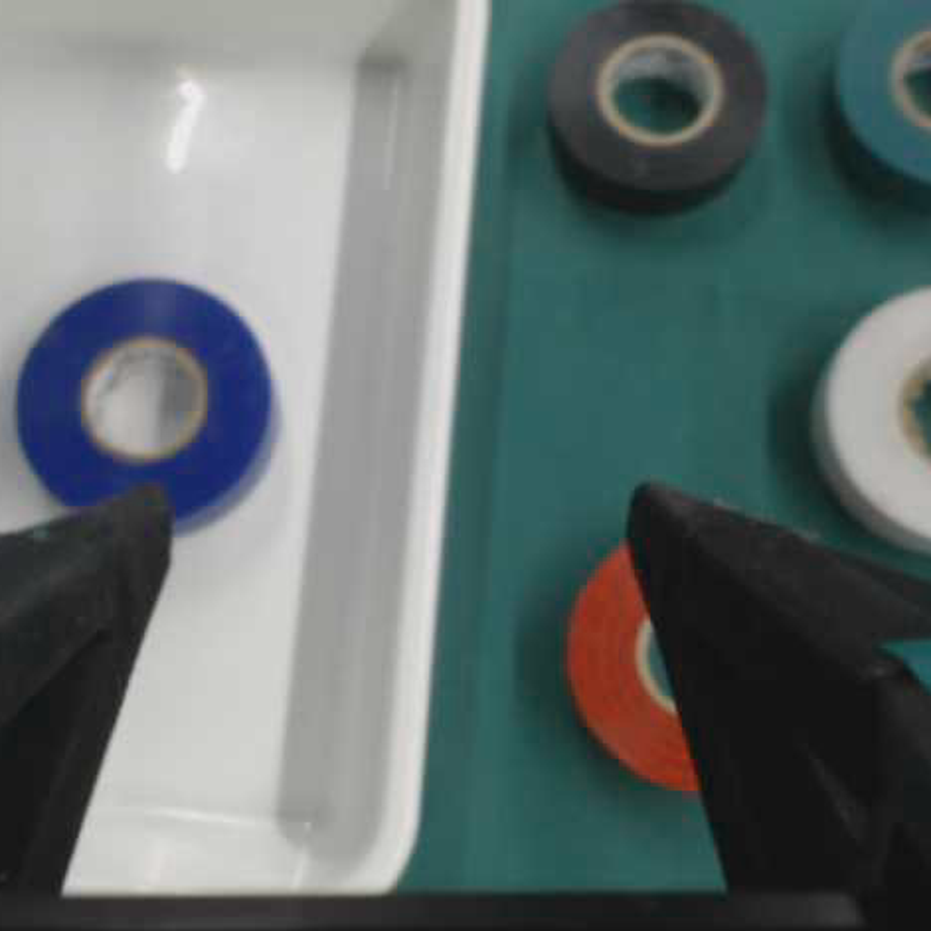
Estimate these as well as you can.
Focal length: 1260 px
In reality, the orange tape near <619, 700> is 0.8 in wide.
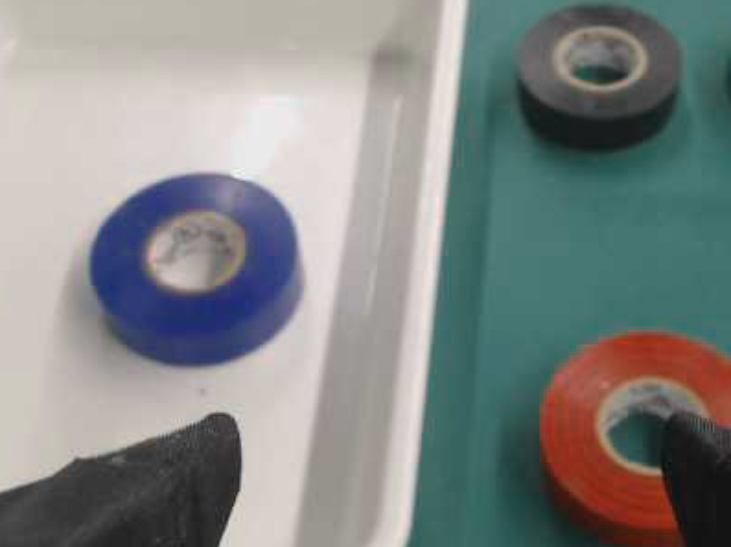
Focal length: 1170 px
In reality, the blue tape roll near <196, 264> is 2.9 in wide.
